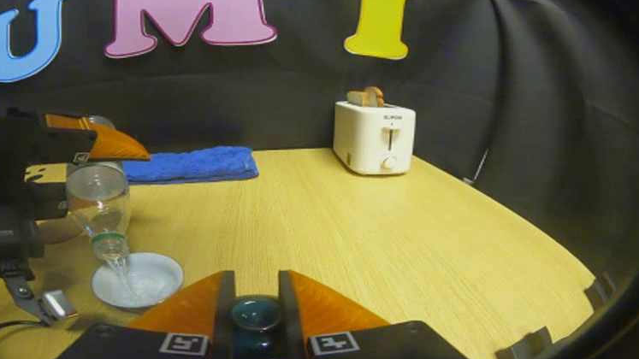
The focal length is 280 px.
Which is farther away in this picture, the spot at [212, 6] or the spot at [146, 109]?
the spot at [146, 109]

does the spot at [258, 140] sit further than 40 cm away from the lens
yes

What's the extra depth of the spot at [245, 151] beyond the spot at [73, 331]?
52.7 cm

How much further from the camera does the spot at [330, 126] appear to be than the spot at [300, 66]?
12.0 cm

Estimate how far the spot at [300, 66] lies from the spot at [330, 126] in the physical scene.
20.3 cm

